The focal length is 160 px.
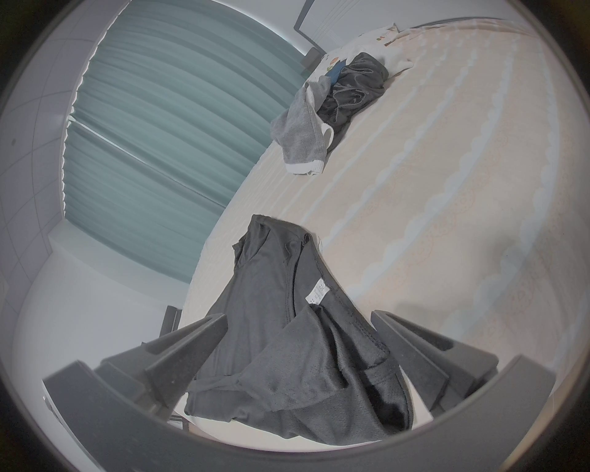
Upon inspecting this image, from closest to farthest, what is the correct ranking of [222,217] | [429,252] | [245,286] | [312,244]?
1. [429,252]
2. [312,244]
3. [245,286]
4. [222,217]

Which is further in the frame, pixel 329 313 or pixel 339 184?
pixel 339 184

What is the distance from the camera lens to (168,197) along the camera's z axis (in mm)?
1419

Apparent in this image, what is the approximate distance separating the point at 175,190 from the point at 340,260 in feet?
6.104

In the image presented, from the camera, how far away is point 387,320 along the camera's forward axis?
0.075m

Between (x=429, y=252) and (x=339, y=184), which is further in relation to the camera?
(x=339, y=184)

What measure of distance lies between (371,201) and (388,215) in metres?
0.032

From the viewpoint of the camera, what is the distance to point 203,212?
1.642 metres

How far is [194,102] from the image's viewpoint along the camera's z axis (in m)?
0.993

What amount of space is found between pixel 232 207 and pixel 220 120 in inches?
35.06

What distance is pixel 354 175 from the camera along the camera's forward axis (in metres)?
0.215

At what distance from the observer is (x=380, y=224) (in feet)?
0.492

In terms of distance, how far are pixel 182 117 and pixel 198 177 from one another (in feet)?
1.973

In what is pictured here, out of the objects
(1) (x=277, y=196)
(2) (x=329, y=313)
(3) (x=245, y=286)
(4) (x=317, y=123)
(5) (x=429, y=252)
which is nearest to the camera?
(5) (x=429, y=252)

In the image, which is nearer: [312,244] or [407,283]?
[407,283]

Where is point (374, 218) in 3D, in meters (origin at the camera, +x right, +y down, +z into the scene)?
(0.086, -0.019, 0.159)

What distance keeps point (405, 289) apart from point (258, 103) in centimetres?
167.9

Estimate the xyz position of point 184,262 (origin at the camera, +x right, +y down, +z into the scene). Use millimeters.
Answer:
(-1591, 381, 2007)

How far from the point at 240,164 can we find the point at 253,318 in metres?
1.540

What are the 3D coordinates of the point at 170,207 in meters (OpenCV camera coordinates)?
(-1.390, -0.316, 1.495)

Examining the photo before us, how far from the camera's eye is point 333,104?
11.42 inches

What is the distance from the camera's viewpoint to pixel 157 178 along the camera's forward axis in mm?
1274

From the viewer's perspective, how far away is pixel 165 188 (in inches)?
53.41
